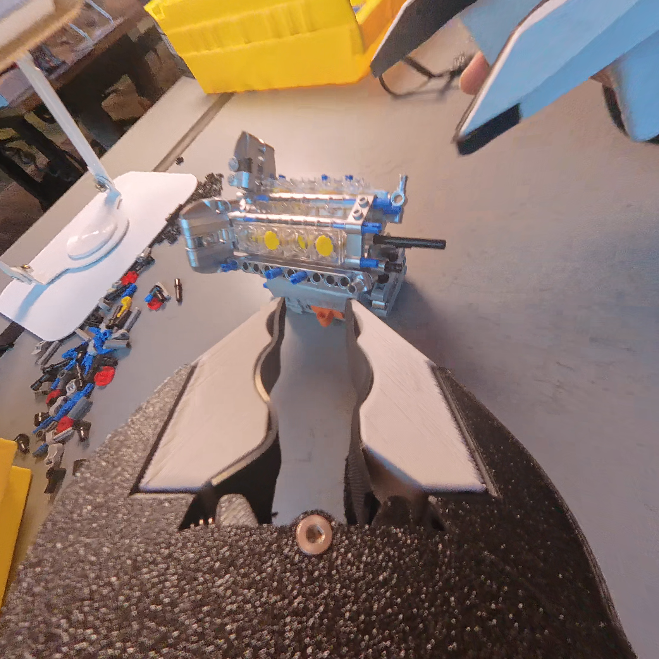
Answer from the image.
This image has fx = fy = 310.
[request] Give the depth of the spot at 560,176 relative to the camera. Answer in a sentence.
[reply] The depth is 217 millimeters.
[request] Which sits in front relative to the camera, the spot at 617,318 or the spot at 544,465? Tell me briefly.
[reply] The spot at 544,465, by the look of it.
[request] Using depth, how far is the spot at 309,243 from the spot at 617,318? Tell me briefly.
[reply] Just about 159 millimeters.
[request] Camera-wise, the spot at 412,101 or the spot at 107,390, which is closer? Tell me briefly.
[reply] Looks like the spot at 107,390.
[request] Find how much deeper the spot at 539,232 is than the spot at 309,243 in this image. Tell me briefly.
[reply] 46 millimeters behind.
